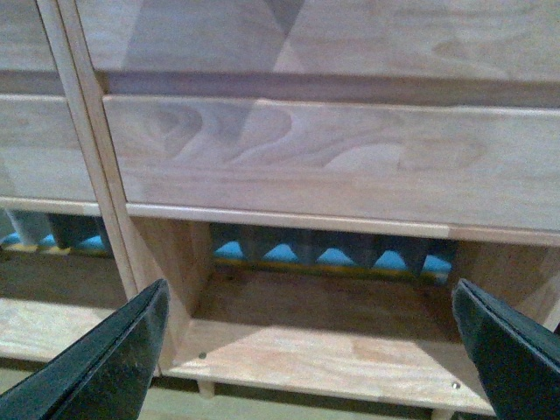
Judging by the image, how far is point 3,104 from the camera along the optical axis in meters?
0.396

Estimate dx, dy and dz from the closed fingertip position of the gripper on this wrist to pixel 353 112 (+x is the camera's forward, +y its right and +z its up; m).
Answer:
(0.245, 0.065, 0.124)

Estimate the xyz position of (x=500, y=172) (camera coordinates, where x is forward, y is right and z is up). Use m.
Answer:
(0.362, 0.231, 0.043)

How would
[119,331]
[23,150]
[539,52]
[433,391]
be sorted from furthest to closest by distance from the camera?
[433,391], [23,150], [539,52], [119,331]

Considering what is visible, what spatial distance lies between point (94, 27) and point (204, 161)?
166 millimetres

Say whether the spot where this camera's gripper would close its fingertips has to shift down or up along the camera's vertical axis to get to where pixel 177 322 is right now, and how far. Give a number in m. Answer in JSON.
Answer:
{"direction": "down", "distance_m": 0.181}

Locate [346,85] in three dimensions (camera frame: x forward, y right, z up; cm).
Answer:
(33.3, 6.4, 12.4)

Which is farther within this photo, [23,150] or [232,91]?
[23,150]

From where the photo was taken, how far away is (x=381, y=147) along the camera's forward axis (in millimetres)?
362

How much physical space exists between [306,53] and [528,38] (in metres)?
0.187

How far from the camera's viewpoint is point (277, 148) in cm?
37.8

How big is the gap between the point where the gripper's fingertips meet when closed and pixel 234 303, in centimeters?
72.7

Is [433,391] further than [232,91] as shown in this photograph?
Yes

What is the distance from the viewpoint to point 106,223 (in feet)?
1.506

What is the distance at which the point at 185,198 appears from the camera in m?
0.428

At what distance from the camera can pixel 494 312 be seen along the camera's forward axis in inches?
3.31

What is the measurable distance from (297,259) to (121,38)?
63.1 centimetres

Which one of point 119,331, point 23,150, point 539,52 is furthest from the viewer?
point 23,150

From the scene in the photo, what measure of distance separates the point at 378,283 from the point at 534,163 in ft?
1.819

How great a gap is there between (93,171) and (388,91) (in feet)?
1.141

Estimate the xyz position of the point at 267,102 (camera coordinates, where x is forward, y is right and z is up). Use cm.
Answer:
(35.1, -1.3, 11.2)

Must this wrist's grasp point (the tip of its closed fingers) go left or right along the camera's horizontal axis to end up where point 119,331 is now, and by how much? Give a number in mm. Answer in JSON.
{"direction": "left", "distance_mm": 43}

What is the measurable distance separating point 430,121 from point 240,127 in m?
0.192

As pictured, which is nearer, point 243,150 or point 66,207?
point 243,150

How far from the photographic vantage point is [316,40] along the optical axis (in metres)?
0.313

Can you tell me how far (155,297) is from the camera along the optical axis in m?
0.090

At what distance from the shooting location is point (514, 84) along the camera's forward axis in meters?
0.314
